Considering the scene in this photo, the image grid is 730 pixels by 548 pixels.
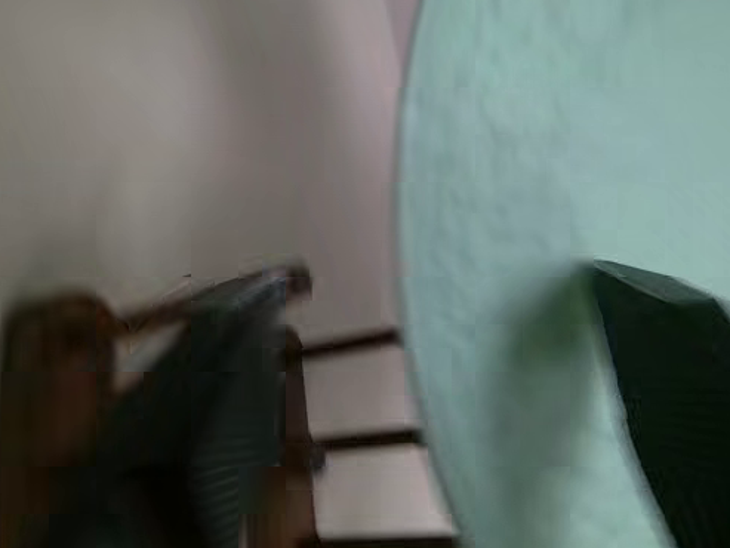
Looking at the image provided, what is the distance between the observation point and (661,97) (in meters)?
0.118

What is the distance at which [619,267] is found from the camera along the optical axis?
0.314 feet

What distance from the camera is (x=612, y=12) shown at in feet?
0.361

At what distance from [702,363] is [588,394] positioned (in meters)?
0.036

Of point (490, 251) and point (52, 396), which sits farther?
point (52, 396)

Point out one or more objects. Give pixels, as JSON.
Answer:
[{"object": "dark wooden peg rack", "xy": [289, 462]}]

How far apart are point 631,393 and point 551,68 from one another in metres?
0.057

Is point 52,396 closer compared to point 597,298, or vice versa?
point 597,298

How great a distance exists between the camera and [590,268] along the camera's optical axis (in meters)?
0.104

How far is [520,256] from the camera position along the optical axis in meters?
0.096

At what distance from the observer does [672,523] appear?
0.244ft

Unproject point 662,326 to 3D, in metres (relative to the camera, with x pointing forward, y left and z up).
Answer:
(0.078, -0.040, -0.007)

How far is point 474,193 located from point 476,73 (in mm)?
19

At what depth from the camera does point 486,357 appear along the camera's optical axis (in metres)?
0.090

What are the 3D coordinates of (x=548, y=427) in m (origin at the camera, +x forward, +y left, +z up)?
(0.098, -0.031, -0.026)

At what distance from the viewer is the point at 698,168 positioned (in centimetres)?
11.9

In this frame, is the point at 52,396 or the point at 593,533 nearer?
the point at 593,533

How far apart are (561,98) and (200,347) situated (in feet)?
0.250
